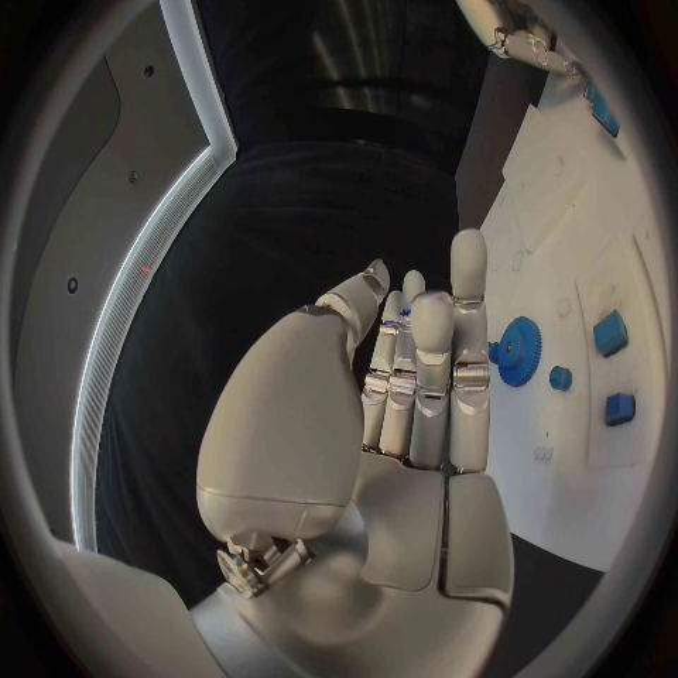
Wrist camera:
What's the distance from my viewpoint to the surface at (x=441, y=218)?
approximately 70.9cm
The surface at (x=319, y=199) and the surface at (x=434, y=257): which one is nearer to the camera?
the surface at (x=434, y=257)
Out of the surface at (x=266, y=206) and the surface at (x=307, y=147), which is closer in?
the surface at (x=266, y=206)
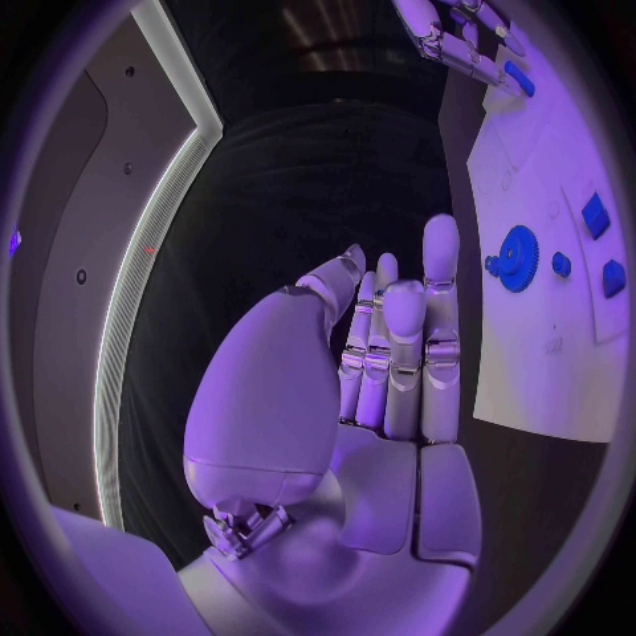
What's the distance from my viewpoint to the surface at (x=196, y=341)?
approximately 69.9cm
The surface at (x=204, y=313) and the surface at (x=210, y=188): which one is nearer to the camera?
the surface at (x=204, y=313)
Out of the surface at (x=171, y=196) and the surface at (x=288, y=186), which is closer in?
the surface at (x=288, y=186)
